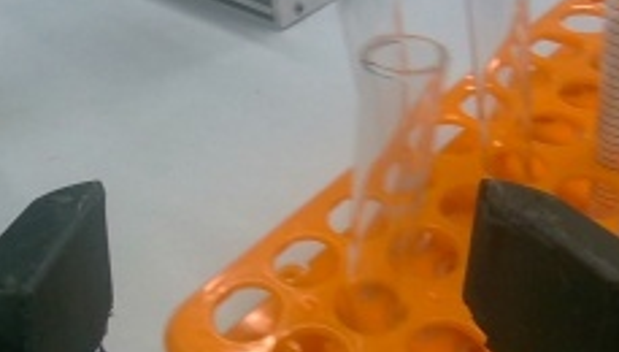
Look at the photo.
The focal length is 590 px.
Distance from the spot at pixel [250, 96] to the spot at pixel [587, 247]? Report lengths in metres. Just about 0.252 m.
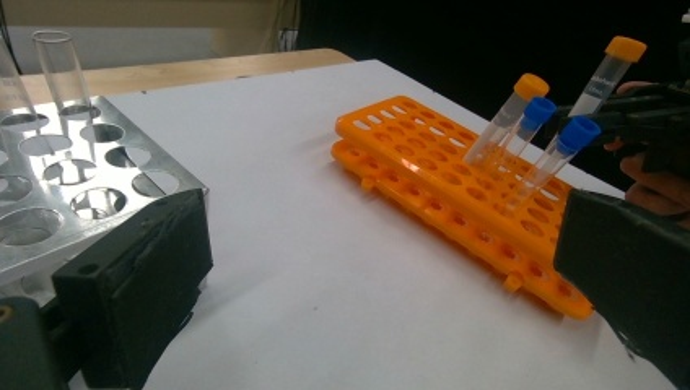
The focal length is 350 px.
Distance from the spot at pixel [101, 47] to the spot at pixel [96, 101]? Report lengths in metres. Just about 2.172 m.
